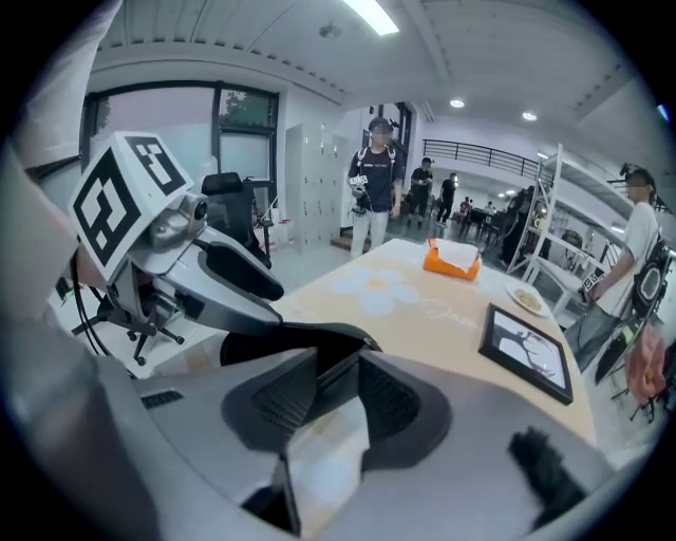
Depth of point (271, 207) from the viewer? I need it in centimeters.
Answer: Approximately 240.0 centimeters.
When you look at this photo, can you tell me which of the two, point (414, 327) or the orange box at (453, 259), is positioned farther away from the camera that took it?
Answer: The orange box at (453, 259) is further.
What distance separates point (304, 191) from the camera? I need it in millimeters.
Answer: It's 2036 millimeters away.
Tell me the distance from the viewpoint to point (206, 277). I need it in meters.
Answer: I'd say 0.097 meters.
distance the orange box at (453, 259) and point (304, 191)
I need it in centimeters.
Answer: Looks like 213.5 centimeters.
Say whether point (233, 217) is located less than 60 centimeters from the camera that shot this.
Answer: no
